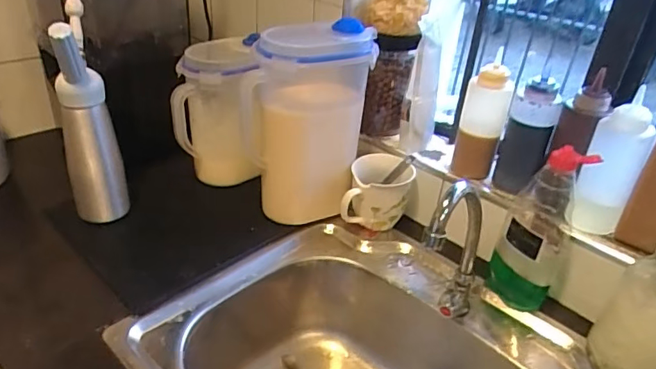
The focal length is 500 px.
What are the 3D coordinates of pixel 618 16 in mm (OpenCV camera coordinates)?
(352, -204, 638)

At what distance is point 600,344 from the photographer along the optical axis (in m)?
0.58

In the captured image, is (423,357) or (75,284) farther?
(423,357)

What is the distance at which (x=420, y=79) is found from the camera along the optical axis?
757mm

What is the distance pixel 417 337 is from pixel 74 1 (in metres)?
0.68

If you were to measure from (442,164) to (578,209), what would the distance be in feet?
0.68

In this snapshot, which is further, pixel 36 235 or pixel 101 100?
pixel 36 235

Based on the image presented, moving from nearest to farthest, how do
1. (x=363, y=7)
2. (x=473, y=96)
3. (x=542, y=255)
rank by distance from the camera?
1. (x=542, y=255)
2. (x=473, y=96)
3. (x=363, y=7)

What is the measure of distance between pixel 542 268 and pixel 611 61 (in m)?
0.27

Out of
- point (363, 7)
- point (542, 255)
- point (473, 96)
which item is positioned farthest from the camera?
point (363, 7)

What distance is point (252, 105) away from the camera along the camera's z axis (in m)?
0.72

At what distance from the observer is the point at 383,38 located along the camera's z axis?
2.586ft

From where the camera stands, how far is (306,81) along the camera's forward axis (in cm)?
70.5

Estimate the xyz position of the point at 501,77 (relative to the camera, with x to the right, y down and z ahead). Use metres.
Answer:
(0.228, -0.140, 0.683)

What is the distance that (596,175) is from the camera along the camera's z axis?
63.0 centimetres

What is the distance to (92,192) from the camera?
0.72 metres

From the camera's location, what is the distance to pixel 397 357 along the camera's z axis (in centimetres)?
81.4

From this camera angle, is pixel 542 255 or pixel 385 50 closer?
pixel 542 255

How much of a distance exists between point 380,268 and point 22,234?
0.58 m

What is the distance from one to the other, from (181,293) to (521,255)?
0.45 metres

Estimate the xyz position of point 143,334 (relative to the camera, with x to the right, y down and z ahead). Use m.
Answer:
(-0.224, 0.182, 0.593)

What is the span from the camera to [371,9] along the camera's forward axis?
2.518 ft

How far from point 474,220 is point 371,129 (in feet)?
1.04
